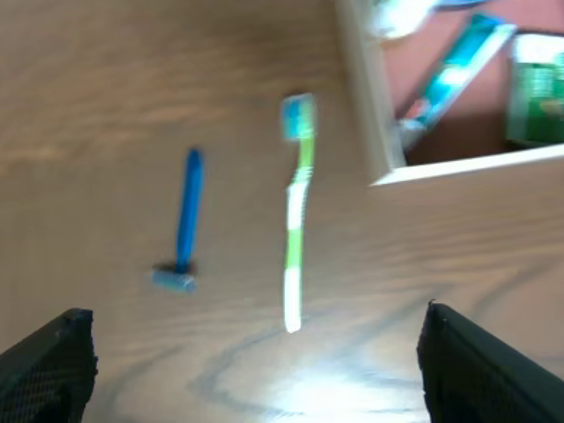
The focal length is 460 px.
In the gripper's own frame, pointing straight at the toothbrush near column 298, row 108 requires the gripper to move down.
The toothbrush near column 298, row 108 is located 0.315 m from the end effector's fingertips.
